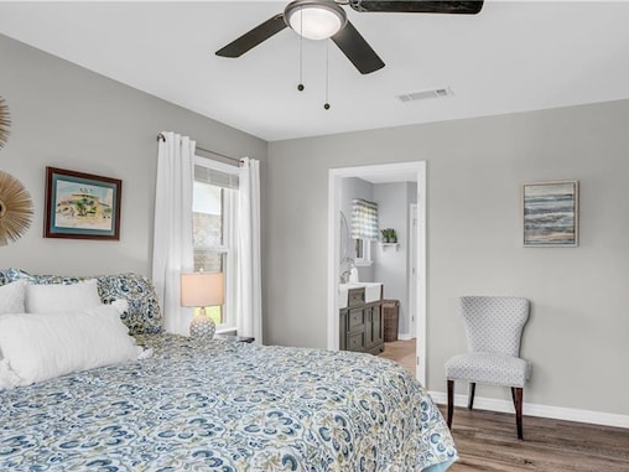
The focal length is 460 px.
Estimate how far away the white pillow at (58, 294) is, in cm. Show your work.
Edge pixels: (25, 299), (99, 293)
Physical size: about 37.8 cm
Size in the image = sqrt((99 - 25)^2 + (299 - 293)^2) = 74 px
Depth = focal length * physical size / size in the image = 460 * 37.8 / 74 = 235.0 cm
